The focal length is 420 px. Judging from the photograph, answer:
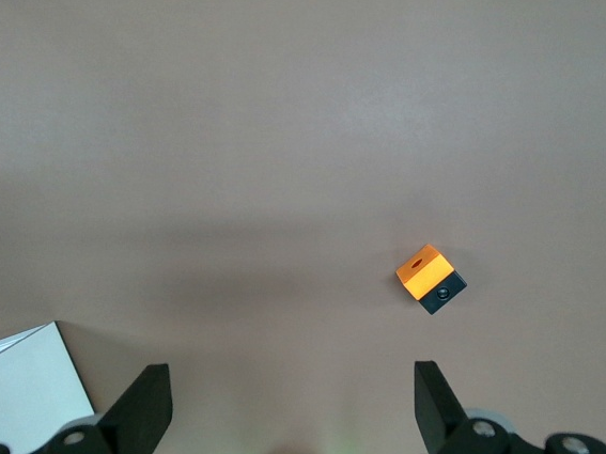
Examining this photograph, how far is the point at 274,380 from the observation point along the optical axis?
72.8cm

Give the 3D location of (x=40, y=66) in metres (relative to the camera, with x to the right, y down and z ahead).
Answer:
(-0.414, -0.253, 0.659)

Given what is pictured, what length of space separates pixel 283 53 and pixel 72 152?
0.377m

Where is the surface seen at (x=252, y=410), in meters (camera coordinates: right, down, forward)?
(-0.088, 0.325, 0.740)

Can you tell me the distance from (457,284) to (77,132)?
64.2 cm

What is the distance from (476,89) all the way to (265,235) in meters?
0.406

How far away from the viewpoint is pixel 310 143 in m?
0.655

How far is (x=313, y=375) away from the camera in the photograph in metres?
0.722

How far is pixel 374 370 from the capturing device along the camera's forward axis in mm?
714

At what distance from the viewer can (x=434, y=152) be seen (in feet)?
2.115

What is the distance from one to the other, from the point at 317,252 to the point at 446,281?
8.14 inches

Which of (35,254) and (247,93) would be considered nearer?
(247,93)

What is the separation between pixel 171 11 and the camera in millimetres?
632

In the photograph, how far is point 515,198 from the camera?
25.55 inches

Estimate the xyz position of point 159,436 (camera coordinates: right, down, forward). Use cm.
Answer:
(-4.8, 7.1, 14.3)

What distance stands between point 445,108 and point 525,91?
0.126 metres

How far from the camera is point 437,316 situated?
27.20 inches

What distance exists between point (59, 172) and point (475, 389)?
79.1 cm

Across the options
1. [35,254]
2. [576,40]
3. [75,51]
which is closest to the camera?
[576,40]

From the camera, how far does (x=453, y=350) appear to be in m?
0.700

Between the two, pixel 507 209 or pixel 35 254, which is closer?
pixel 507 209

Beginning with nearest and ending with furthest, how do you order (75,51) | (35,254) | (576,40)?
1. (576,40)
2. (75,51)
3. (35,254)
